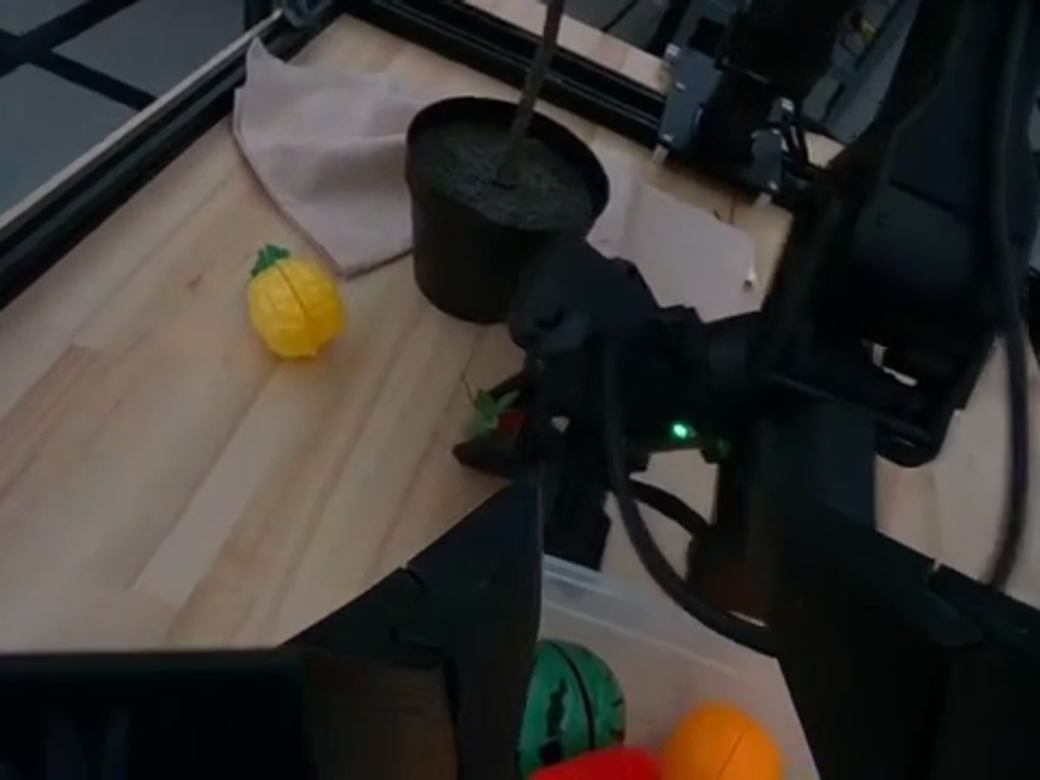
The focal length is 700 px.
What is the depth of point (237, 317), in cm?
39.4
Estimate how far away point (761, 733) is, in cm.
30.5
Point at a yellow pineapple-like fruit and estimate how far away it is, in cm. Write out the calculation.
Pixel: (293, 306)
Edges: (247, 288), (343, 329)
Apparent size = sqrt((343 - 247)^2 + (329 - 288)^2) = 104 px
Physical size: about 5.3 cm
Distance = focal length * physical size / apparent size = 700 * 5.3 / 104 = 35.7 cm
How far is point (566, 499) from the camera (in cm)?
29.1
